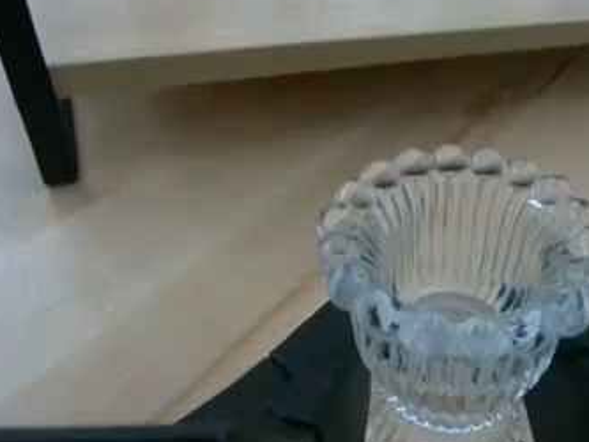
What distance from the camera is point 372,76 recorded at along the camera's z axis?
0.28m

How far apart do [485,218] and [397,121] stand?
16.5 centimetres

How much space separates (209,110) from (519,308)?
7.11 inches

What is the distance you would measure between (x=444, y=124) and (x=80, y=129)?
0.15 metres

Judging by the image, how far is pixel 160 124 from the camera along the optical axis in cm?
24.0

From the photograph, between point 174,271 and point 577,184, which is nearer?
point 174,271

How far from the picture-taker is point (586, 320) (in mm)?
71

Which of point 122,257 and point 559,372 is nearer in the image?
point 559,372

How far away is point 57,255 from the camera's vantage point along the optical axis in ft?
0.63

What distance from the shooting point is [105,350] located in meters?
0.17

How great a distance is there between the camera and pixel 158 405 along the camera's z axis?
15.9 cm

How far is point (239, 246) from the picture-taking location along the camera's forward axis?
0.20m

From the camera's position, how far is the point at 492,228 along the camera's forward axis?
0.302ft

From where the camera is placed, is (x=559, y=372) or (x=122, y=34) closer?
(x=559, y=372)

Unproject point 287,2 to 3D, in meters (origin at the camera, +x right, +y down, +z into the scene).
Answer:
(-0.002, -0.087, 0.228)

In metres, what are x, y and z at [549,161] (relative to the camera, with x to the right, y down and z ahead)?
(0.111, -0.026, 0.236)

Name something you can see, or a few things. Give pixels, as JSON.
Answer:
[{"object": "clear ribbed glass cup", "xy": [464, 285]}]

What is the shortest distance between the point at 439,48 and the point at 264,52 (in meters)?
0.07
